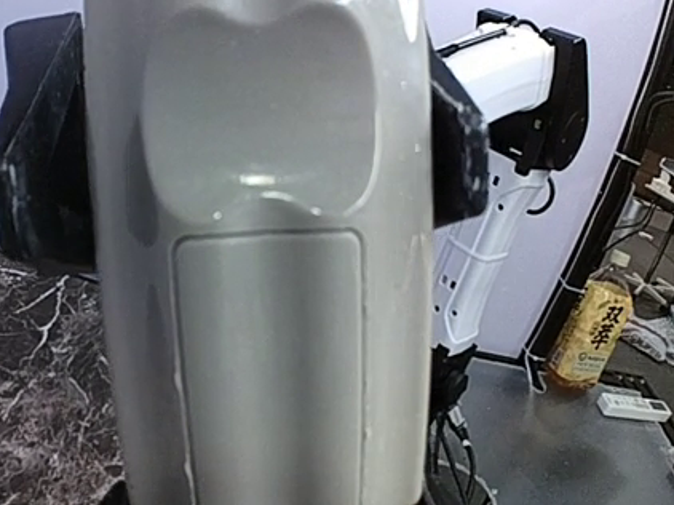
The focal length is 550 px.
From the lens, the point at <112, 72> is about 7 cm away.
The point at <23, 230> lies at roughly 7 cm from the camera.
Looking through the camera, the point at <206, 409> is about 7 cm away.
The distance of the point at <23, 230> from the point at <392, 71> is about 6 cm.
